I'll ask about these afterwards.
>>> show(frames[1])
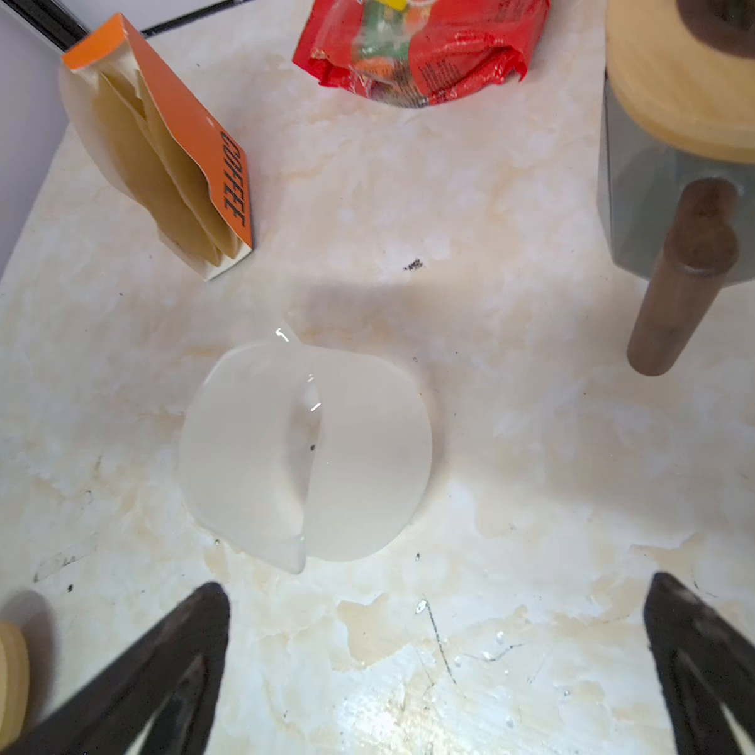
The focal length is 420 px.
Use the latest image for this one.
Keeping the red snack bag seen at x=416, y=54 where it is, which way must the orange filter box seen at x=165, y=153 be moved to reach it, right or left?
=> right
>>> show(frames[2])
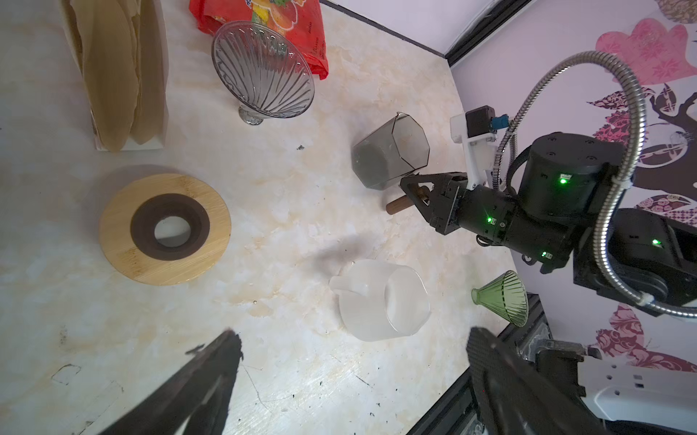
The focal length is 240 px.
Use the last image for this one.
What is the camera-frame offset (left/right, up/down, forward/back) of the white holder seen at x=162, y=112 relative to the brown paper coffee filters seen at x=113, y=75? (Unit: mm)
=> right by 7 / down by 13 / forward by 44
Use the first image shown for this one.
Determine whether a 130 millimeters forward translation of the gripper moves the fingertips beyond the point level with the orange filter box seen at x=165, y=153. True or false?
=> False.
